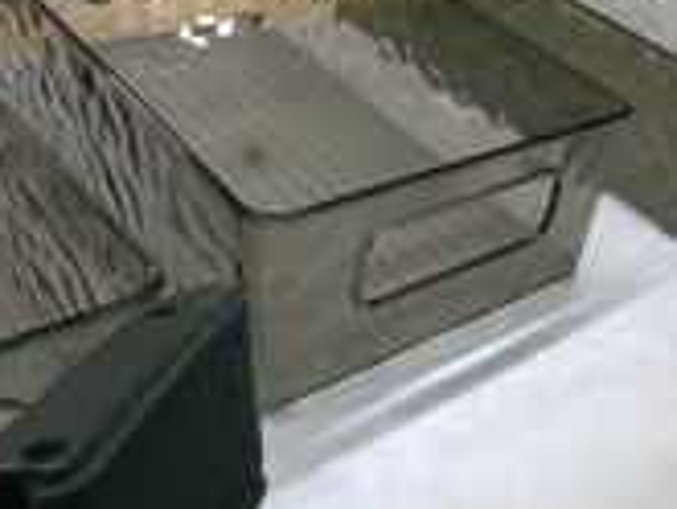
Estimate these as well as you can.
Does the camera see point (x=617, y=236) from a shorter distance than point (x=428, y=383)? Yes or no?
No.
Tell me the distance between the camera and point (x=609, y=158).
12.1 in or so.
Distance between point (x=301, y=428) and point (x=609, y=158) please
The distance is about 5.6 in.
Which of point (x=580, y=96) and point (x=301, y=428) is the camera farther from?
point (x=580, y=96)
Tell me how far into the scene point (x=51, y=281) sits, measured from the camera.
The camera is 11.1 in from point (x=51, y=281).
